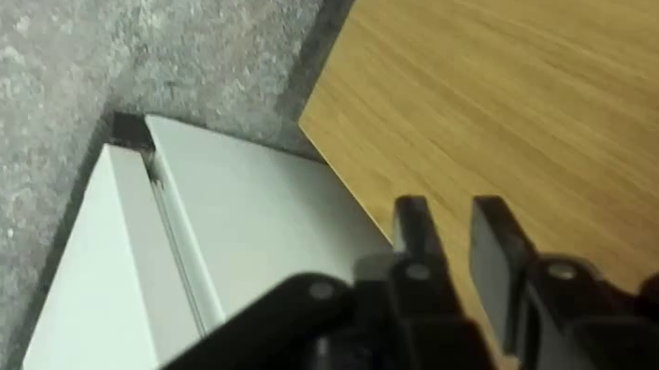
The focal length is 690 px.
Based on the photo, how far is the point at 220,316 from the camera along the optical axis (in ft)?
1.648

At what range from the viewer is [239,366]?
0.332 feet

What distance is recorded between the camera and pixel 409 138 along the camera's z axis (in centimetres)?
57.9

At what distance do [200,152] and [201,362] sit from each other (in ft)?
2.182

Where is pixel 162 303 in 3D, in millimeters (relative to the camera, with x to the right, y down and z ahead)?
(-119, 84, 491)

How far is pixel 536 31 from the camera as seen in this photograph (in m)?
0.486

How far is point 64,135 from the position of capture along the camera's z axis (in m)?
0.802

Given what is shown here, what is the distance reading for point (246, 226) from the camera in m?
0.640

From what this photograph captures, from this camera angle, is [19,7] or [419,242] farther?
[19,7]

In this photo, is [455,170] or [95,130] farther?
[95,130]

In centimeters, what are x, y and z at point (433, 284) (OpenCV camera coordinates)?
(1.9, 1.8, 12.5)

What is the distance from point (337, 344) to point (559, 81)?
38.1 centimetres

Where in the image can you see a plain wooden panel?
(620,33)

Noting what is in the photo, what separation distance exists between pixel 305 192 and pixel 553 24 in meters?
0.369

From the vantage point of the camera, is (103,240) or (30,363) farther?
(30,363)

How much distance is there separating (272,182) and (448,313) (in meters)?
0.649

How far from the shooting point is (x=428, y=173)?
0.545 metres

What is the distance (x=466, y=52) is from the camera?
544 millimetres
